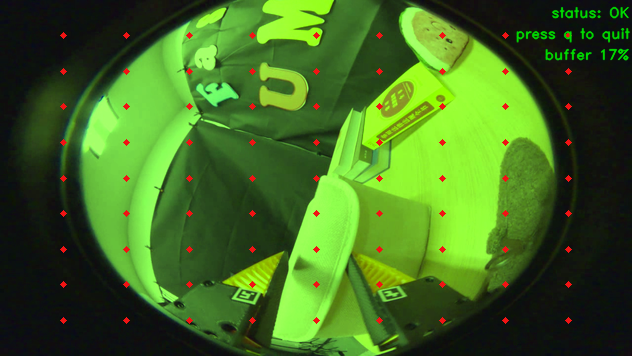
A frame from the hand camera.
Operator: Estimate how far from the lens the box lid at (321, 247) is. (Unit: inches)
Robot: 4.6 in
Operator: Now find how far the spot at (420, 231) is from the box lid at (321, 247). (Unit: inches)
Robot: 5.3 in
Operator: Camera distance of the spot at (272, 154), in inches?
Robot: 45.5 in
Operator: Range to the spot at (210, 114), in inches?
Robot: 45.5 in
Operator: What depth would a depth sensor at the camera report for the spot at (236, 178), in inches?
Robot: 43.6 in
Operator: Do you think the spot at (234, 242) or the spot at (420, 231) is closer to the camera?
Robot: the spot at (420, 231)
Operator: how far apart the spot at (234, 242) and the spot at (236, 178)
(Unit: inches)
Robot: 21.8 in
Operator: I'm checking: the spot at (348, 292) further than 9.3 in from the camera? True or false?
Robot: false
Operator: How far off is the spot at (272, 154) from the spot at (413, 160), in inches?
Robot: 41.6 in
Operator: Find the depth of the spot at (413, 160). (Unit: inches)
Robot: 10.8 in
